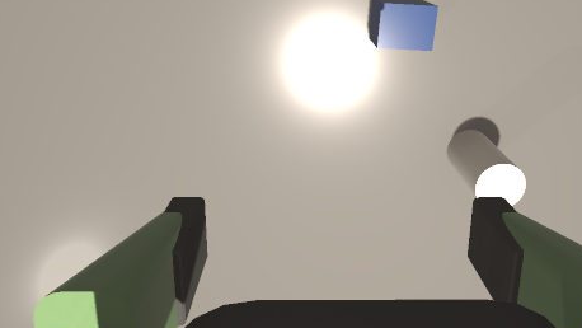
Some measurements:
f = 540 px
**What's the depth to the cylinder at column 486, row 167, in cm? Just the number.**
28.5

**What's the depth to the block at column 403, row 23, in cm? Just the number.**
27.8

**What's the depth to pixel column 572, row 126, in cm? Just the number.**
33.3

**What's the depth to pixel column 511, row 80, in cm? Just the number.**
32.2

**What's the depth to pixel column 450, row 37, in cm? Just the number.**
31.2

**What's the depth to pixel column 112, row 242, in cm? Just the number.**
36.3

